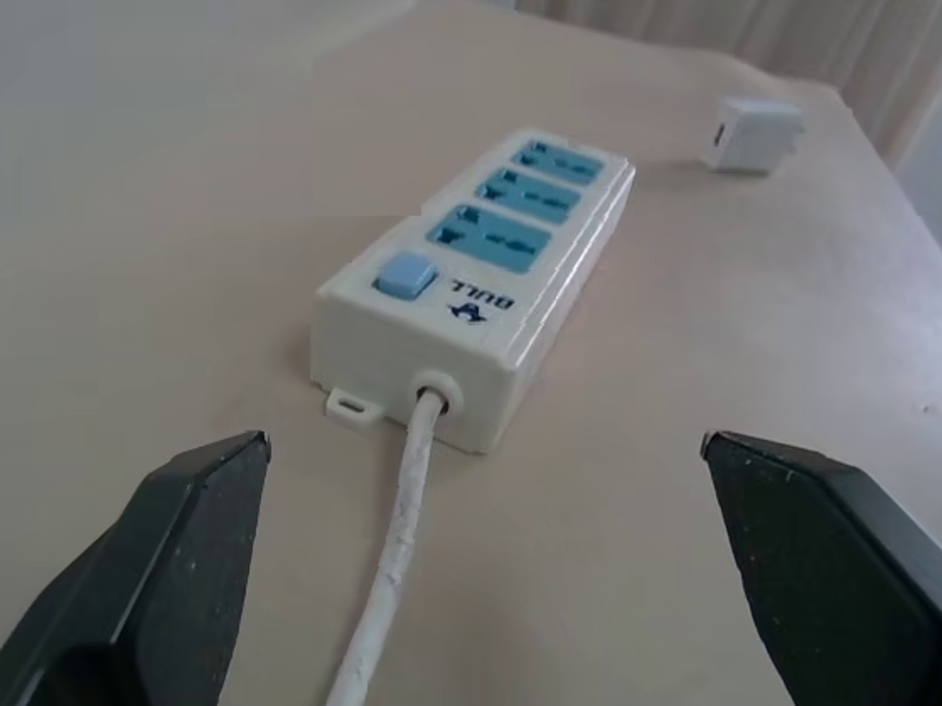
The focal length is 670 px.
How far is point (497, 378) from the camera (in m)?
0.166
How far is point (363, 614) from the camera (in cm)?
14.0
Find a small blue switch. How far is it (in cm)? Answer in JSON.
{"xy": [405, 277], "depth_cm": 17.6}
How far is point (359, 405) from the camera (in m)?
0.192
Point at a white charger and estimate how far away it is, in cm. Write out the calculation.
Location: (755, 133)
Opposite edges: (751, 172), (756, 98)
Span in the image = √((756 - 751)² + (172 - 98)²) = 74 px
True span ≈ 4.1 cm
Distance from the camera = focal length × true span / span in the image = 670 × 4.1 / 74 = 37.1 cm
